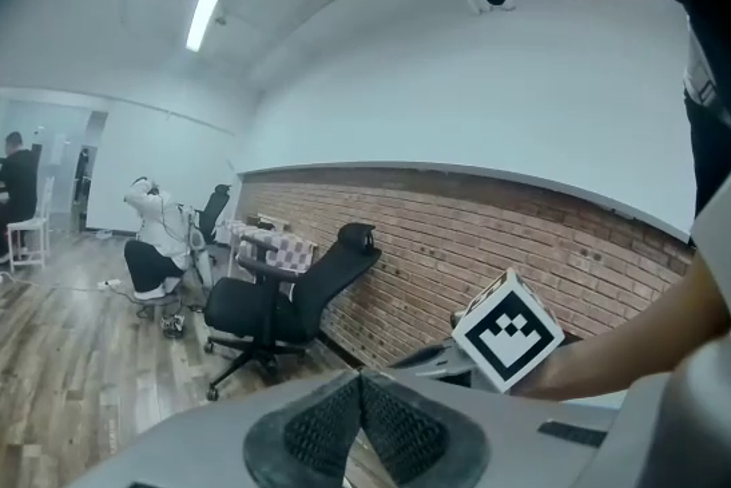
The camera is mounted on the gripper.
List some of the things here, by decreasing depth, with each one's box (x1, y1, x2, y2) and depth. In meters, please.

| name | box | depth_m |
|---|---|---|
| black office chair | [198, 185, 230, 265] | 2.506 |
| checkered tablecloth | [222, 221, 315, 273] | 1.576 |
| black office chair | [204, 223, 381, 401] | 1.073 |
| white fiducial marker cube | [452, 269, 564, 392] | 0.128 |

